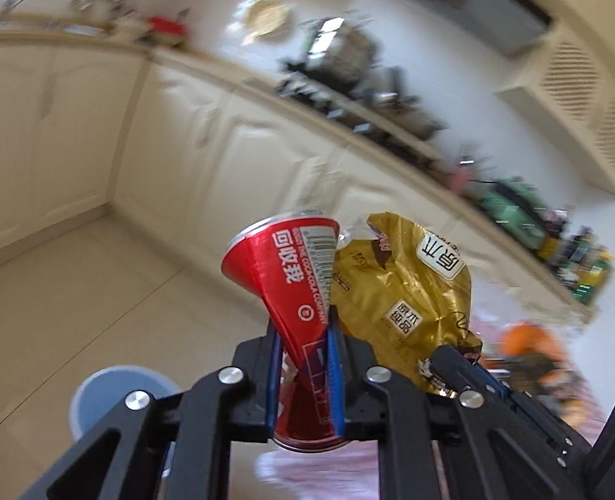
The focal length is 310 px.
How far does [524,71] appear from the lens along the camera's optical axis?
0.838 meters

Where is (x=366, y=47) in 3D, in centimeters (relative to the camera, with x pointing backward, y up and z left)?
(-97.4, 77.7, -23.1)

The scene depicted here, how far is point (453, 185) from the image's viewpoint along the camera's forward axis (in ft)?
3.969

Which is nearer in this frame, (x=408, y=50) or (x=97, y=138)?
(x=97, y=138)

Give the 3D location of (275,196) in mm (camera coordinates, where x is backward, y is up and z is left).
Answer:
(-987, 175, 104)

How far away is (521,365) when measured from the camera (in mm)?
253

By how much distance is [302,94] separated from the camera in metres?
1.044

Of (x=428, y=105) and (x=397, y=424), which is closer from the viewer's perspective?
(x=397, y=424)

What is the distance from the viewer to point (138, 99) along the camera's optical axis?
968mm

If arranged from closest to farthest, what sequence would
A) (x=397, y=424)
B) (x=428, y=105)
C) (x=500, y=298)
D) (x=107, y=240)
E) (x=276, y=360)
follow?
(x=397, y=424)
(x=276, y=360)
(x=500, y=298)
(x=107, y=240)
(x=428, y=105)

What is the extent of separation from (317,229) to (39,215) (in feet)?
3.971

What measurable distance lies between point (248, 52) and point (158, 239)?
1.056 m

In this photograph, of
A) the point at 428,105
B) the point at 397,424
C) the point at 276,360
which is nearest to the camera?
the point at 397,424

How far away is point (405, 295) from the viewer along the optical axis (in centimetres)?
18.7

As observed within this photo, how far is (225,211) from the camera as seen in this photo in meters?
1.054

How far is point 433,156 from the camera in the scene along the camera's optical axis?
0.942m

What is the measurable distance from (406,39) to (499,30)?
465 mm

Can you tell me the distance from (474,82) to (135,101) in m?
1.514

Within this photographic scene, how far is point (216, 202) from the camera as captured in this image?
1051mm

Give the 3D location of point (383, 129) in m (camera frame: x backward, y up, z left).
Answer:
(-0.939, 0.398, -0.255)

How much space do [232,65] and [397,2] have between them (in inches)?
36.23

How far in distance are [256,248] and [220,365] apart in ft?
3.175
